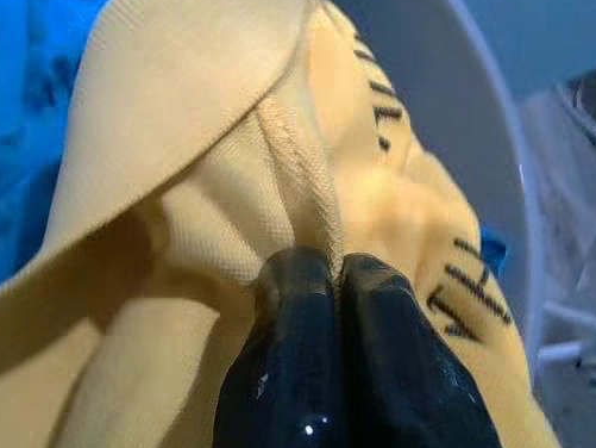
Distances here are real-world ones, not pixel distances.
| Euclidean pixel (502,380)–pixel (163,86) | 4.1 inches. |
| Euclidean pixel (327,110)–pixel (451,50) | 5.5 inches. |
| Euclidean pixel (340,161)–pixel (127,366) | 2.9 inches. |
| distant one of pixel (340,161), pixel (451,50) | Pixel (451,50). |
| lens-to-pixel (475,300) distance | 5.3 inches. |
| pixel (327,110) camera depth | 5.2 inches. |
